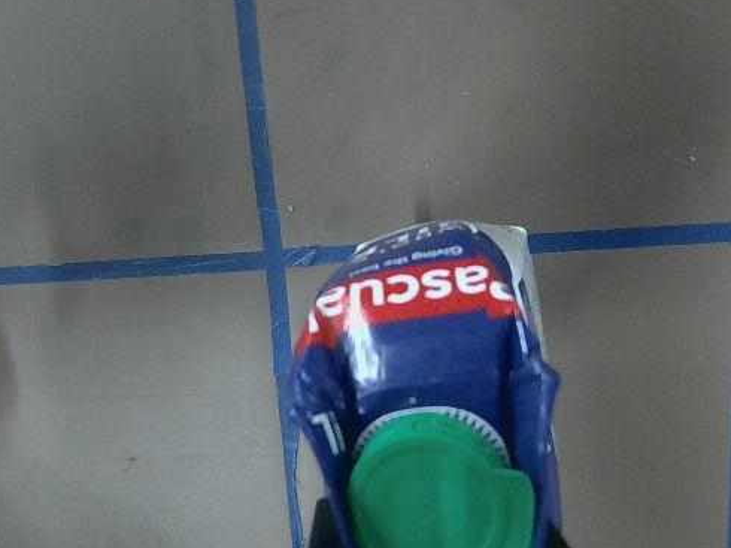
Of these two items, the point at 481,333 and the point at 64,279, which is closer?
the point at 481,333

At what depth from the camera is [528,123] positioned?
1.110 feet

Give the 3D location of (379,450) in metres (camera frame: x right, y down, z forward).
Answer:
(0.003, 0.032, 0.126)

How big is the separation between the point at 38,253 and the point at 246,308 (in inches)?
4.63

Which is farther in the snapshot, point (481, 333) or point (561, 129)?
point (561, 129)

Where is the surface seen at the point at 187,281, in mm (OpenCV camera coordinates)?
(-95, 4, 372)

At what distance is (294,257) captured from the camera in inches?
14.31

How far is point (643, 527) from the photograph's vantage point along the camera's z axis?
0.369 m

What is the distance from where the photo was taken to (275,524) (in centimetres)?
39.4

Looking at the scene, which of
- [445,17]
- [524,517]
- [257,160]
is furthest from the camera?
[257,160]

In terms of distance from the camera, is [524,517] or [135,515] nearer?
[524,517]

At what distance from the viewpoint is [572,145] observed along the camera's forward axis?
0.338 metres

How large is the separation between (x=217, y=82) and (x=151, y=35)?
1.57 inches

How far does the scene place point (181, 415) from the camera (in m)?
0.387

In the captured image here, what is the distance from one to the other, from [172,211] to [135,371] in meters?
0.092

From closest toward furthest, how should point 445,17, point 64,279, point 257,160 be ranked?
point 445,17, point 257,160, point 64,279

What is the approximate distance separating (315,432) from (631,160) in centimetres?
26.1

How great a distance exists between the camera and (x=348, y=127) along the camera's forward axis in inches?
13.71

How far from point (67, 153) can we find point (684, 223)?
31.5 centimetres

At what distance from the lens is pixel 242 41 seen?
34.6 cm

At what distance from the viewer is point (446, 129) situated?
34.3 centimetres

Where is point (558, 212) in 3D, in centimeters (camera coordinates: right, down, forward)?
(9.6, -3.0, 34.4)

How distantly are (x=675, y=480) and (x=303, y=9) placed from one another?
0.307 meters
